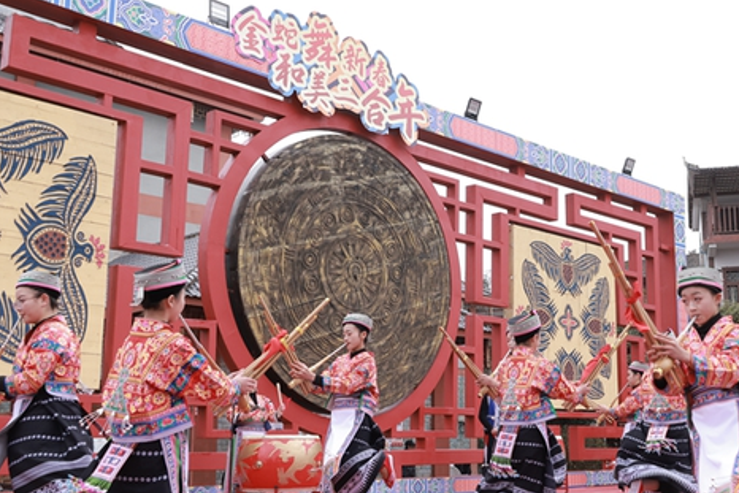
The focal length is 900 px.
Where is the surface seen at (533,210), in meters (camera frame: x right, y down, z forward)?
(2.14, -0.47, 11.62)

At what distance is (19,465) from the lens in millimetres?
3923

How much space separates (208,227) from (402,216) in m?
2.40

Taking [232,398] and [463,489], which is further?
[463,489]

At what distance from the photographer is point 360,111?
9.65 metres

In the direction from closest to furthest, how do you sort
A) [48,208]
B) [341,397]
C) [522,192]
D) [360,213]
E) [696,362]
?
[696,362] < [341,397] < [48,208] < [360,213] < [522,192]

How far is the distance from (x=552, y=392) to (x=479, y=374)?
58 centimetres

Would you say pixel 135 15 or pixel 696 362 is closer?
pixel 696 362

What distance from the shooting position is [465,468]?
1242cm

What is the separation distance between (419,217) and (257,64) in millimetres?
2484

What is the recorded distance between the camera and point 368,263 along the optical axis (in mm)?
9393

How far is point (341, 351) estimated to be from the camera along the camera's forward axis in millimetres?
6230

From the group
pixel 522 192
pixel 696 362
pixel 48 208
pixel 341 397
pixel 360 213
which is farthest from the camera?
pixel 522 192

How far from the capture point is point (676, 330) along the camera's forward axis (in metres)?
13.3

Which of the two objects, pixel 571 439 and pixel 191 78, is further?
pixel 571 439

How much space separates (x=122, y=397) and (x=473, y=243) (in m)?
7.71

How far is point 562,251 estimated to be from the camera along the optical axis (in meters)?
12.0

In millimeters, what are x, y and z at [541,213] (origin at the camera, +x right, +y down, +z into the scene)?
(2261, -436, 11707)

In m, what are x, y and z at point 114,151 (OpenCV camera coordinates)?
(-2.14, -0.80, 7.89)

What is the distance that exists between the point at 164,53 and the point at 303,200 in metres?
1.86

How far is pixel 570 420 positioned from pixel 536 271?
2120 mm

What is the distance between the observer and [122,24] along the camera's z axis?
8.06 metres

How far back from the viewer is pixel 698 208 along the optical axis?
800 inches
